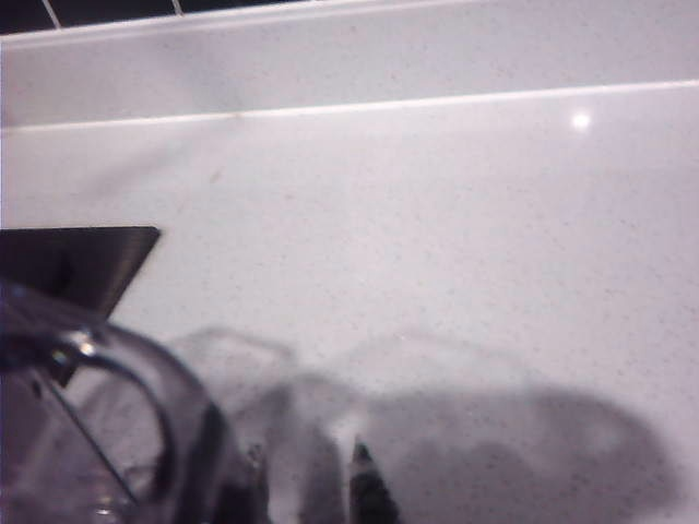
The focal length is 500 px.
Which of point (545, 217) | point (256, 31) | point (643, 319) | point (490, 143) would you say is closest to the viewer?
point (643, 319)

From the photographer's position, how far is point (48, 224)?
0.245 metres

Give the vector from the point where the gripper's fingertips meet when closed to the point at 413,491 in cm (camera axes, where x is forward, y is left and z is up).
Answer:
(3.1, -2.4, -2.2)

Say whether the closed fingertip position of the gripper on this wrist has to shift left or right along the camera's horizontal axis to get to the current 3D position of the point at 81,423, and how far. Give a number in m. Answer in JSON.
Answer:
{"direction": "left", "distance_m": 0.077}

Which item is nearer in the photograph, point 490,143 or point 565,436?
point 565,436

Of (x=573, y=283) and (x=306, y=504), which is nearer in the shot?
(x=306, y=504)

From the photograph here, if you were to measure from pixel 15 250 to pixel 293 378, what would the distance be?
15.0cm

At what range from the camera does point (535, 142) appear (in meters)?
0.238

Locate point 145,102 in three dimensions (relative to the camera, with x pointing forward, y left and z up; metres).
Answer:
(0.306, 0.129, 0.097)

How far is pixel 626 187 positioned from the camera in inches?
8.04

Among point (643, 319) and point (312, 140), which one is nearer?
point (643, 319)

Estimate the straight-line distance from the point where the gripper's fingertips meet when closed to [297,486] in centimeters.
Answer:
4.3

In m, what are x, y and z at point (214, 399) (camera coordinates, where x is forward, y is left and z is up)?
(0.156, 0.044, -0.043)

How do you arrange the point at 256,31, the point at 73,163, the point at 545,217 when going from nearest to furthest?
the point at 545,217 → the point at 256,31 → the point at 73,163

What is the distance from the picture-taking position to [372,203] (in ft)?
0.725

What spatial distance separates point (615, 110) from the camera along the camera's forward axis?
0.816 ft

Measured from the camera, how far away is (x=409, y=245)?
19.7cm

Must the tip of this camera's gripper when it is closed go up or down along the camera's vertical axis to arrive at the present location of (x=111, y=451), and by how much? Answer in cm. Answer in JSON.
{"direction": "down", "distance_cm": 2.0}

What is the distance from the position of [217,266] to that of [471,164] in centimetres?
12.4

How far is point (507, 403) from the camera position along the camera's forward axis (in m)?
0.141

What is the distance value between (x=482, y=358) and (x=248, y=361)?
76 mm

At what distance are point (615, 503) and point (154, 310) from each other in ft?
0.526

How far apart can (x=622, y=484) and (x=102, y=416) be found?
150mm

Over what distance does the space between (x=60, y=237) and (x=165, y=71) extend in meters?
0.121

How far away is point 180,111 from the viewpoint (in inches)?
12.11

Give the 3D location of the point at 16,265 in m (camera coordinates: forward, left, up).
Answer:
(0.211, 0.143, -0.002)

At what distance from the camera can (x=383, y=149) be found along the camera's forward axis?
0.254 m
